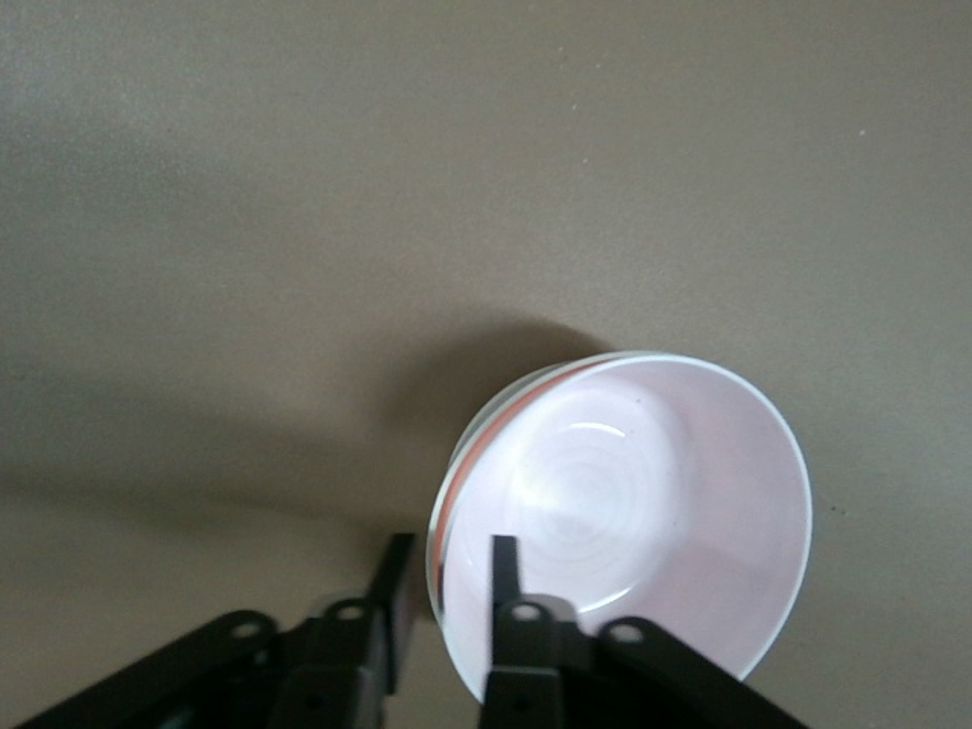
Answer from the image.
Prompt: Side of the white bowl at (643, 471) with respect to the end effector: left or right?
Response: right

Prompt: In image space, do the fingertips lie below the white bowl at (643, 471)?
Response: Yes.

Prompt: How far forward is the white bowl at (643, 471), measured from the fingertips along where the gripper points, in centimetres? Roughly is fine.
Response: The white bowl at (643, 471): 4 centimetres.

